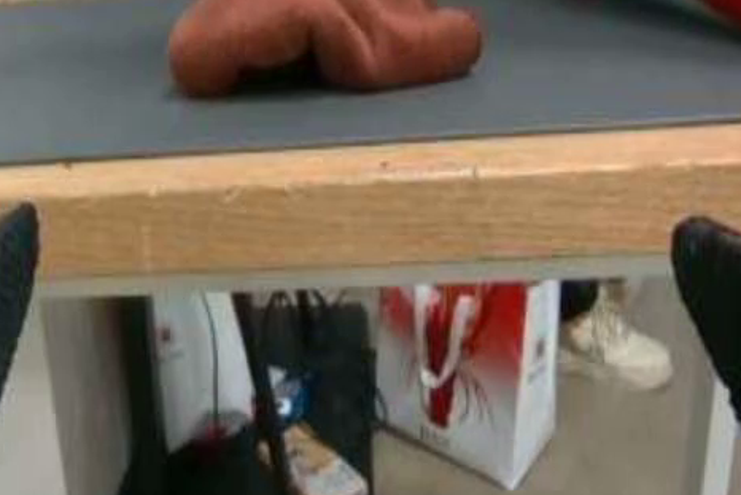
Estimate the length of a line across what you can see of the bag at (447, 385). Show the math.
Real size: about 32.6 cm
Endpoints: (379, 385), (554, 385)
Size in pixels = 554 - 379 = 175 px
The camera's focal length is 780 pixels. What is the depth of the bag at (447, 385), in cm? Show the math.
Distance from the camera = focal length * real size / size in pixels = 780 * 32.6 / 175 = 145.3 cm
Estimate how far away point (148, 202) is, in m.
0.25
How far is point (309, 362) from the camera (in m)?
1.61
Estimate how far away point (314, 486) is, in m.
1.29
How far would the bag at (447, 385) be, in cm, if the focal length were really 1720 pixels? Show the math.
Distance from the camera = focal length * real size / size in pixels = 1720 * 32.6 / 175 = 320.4 cm
